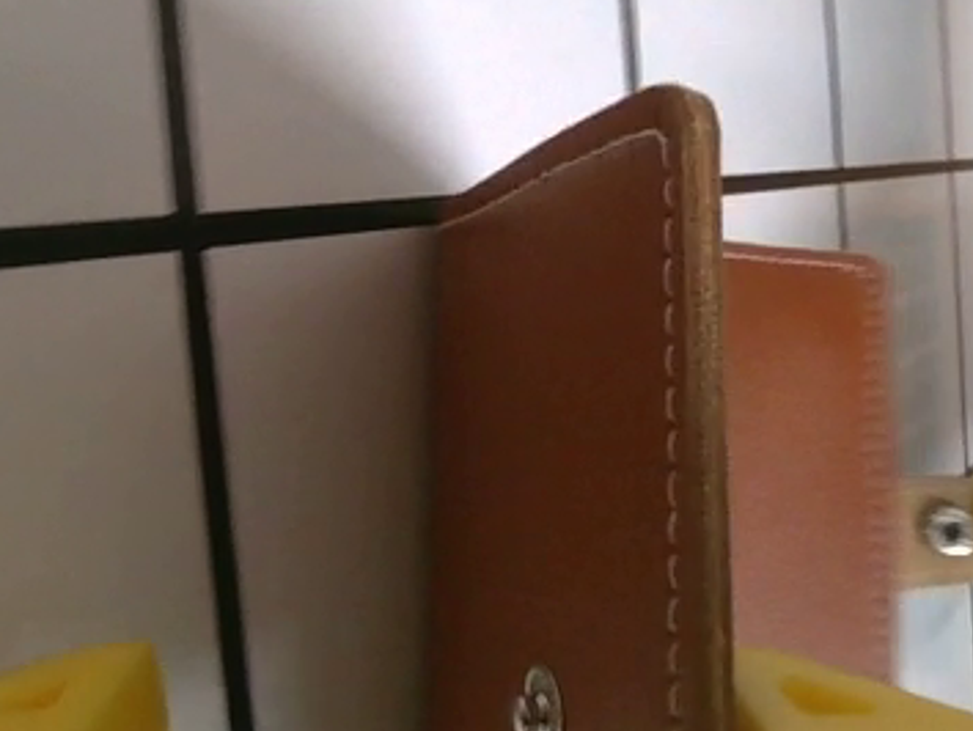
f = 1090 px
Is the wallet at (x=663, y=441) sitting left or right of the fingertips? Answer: right
